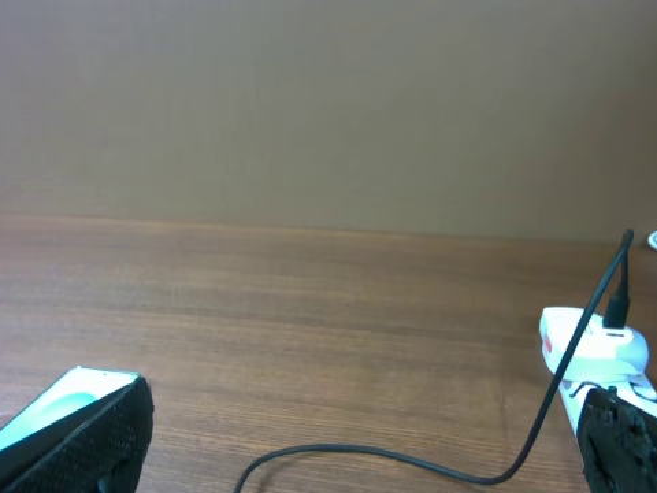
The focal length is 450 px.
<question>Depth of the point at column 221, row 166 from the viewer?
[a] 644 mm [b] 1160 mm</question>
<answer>[a]</answer>
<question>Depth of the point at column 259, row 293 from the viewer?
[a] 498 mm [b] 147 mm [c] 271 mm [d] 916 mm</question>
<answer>[a]</answer>
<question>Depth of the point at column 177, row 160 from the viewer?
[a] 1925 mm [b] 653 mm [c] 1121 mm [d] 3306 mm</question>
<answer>[b]</answer>
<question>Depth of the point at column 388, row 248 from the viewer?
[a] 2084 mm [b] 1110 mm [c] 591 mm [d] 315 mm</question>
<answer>[c]</answer>
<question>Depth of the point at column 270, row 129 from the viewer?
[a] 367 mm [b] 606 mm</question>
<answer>[b]</answer>
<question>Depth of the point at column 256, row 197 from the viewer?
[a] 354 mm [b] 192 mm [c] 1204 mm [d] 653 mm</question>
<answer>[d]</answer>
